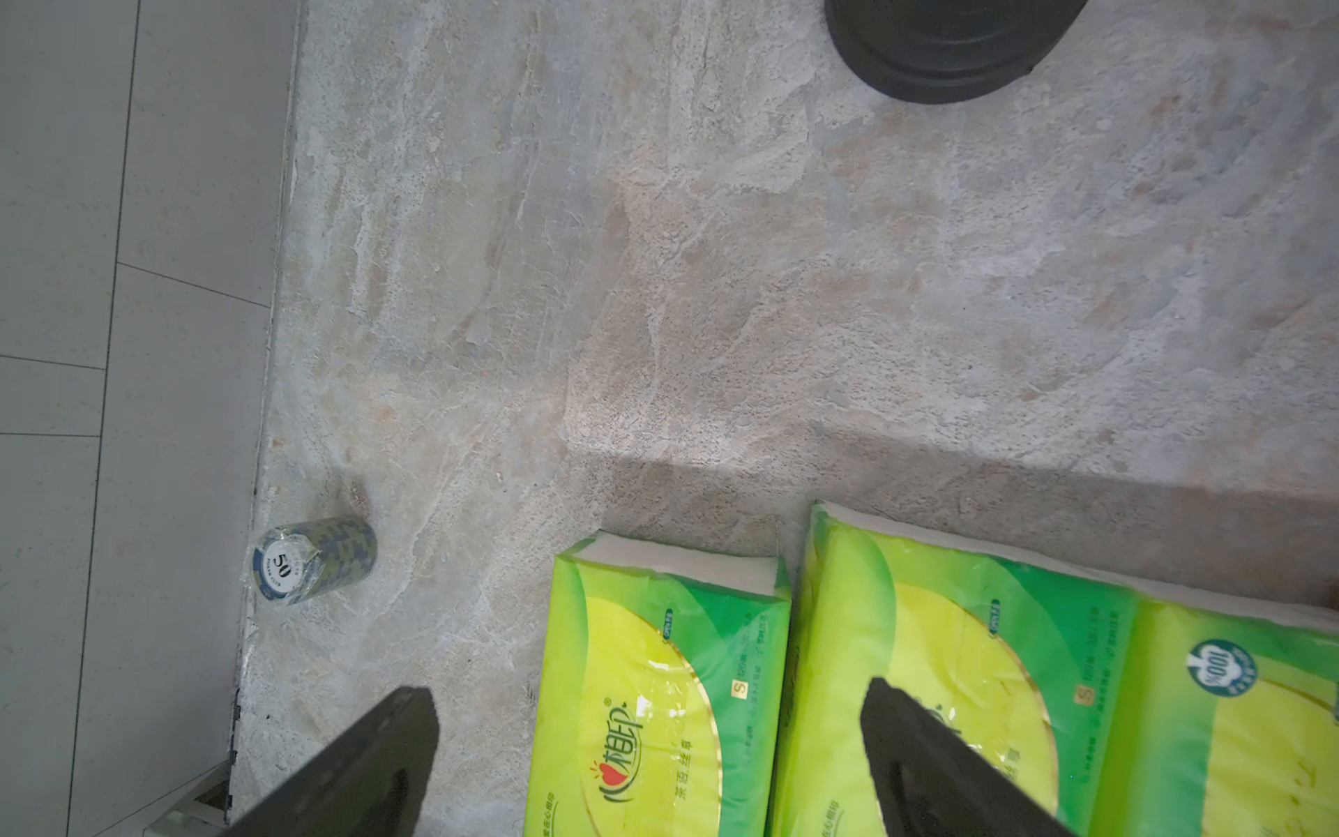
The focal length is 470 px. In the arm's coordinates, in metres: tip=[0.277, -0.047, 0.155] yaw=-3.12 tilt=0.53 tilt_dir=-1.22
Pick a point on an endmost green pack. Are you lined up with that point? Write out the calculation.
Endmost green pack: pixel (667, 620)
Where the gripper would land: (692, 592)
Error right in the picture: about -0.009 m
Error up in the picture: about -0.010 m
Picture right, in the arm's axes = (cos(yaw), sin(yaw)) = (cos(-3.12), sin(-3.12)) = (-1.000, -0.022)
Picture up, in the arm's axes = (-sin(yaw), cos(yaw)) = (0.022, -1.000)
Move = error right * picture right + error up * picture up = -0.009 * (-1.000, -0.022) + (-0.010) * (0.022, -1.000) = (0.009, 0.010) m
Target = tip + move = (0.277, -0.047) + (0.009, 0.010) = (0.286, -0.037) m
Length of the move = sqrt(0.009^2 + 0.010^2) = 0.013 m
Lined up (within 0.02 m)? 0.013 < 0.02, so yes
